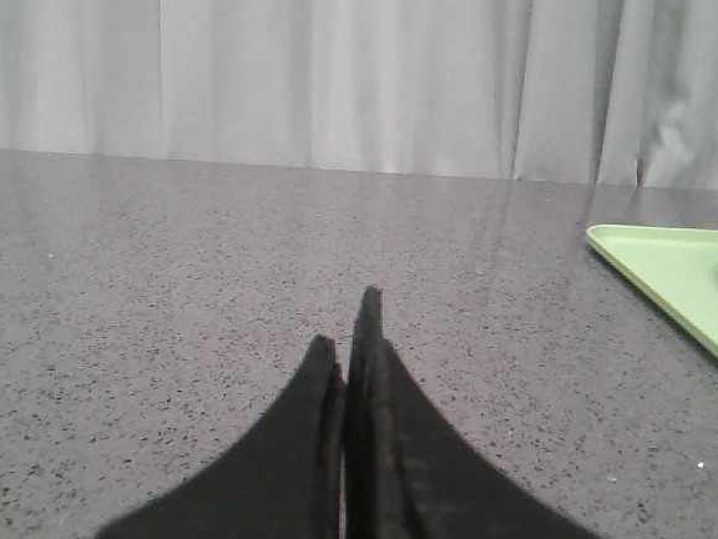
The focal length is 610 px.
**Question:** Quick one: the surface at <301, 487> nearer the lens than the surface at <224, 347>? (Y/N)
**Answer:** Y.

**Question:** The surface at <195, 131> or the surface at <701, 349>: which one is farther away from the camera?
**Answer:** The surface at <195, 131>.

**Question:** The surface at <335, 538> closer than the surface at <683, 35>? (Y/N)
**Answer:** Y.

